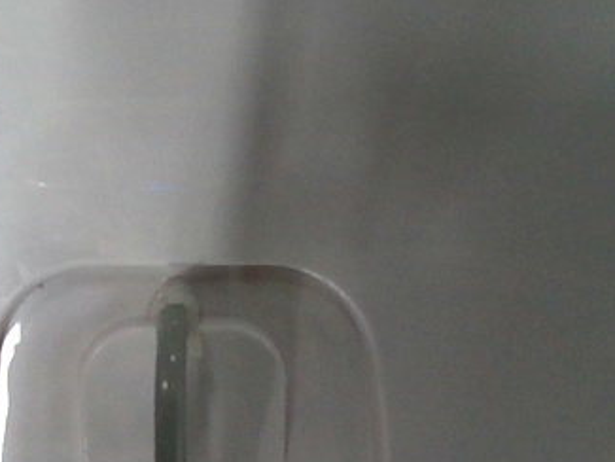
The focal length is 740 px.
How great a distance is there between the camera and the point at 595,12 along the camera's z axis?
0.215 m

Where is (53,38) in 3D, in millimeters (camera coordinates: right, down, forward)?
(-64, -49, 182)

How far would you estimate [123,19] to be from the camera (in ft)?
0.605

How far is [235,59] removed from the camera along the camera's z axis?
7.53 inches

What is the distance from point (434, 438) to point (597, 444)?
5.3cm

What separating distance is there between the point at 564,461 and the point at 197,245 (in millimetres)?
130

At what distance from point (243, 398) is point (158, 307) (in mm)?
35

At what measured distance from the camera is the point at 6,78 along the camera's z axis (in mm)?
182

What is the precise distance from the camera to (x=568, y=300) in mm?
225

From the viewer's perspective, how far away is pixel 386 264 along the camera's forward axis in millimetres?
210

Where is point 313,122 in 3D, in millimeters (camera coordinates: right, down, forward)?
(1, -29, 199)

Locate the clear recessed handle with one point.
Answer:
(243,404)

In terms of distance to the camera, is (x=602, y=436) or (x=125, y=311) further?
(x=602, y=436)

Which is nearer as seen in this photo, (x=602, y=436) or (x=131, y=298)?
(x=131, y=298)

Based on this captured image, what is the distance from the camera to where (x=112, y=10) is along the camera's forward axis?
184mm

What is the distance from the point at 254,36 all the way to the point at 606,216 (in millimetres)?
115

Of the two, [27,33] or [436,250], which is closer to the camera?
[27,33]

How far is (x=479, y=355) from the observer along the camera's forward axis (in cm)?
21.9
